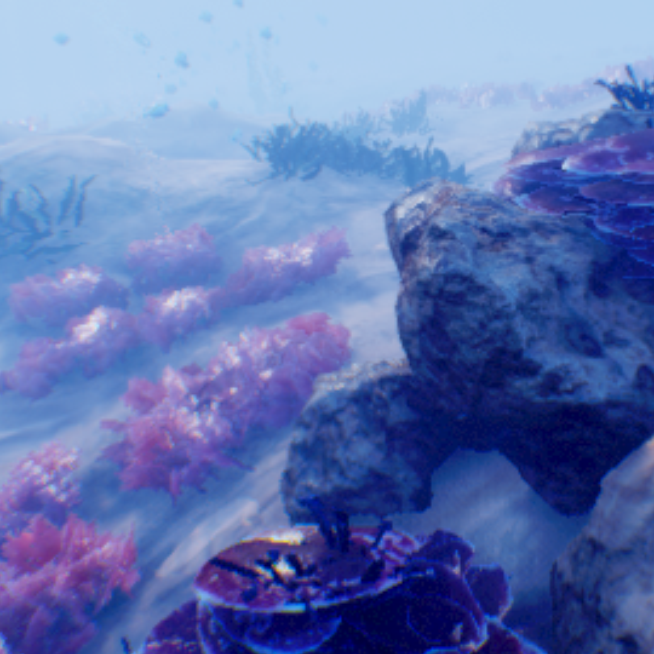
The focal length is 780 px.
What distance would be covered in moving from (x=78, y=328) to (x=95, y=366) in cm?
53

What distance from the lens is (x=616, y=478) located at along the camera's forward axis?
12.1 ft

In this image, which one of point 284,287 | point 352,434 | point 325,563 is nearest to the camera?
point 325,563

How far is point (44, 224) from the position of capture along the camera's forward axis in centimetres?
1272

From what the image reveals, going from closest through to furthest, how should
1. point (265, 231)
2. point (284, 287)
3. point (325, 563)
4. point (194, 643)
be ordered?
point (325, 563)
point (194, 643)
point (284, 287)
point (265, 231)

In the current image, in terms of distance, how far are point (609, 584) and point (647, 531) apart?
12.1 inches

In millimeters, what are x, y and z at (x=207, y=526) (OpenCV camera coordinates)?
(-806, 1424, 6319)

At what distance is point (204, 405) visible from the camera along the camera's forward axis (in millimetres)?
7886

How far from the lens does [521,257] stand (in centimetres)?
451

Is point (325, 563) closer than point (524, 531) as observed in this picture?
Yes

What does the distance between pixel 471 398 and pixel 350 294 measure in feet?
18.1

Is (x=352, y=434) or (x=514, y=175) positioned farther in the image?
(x=514, y=175)

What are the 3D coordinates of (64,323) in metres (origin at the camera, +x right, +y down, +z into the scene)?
(-3.08, -0.14, 10.40)

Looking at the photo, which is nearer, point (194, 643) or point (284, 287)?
point (194, 643)

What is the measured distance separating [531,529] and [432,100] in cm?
2406

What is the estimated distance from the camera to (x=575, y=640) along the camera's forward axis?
371 centimetres

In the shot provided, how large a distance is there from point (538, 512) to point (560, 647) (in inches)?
35.3

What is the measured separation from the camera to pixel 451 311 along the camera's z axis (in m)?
4.55

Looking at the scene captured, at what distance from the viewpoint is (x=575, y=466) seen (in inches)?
175

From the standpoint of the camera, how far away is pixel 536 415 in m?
4.24

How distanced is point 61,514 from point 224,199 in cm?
665

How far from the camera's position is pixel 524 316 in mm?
4187

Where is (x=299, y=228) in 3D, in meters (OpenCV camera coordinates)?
(-0.34, -1.55, 12.03)
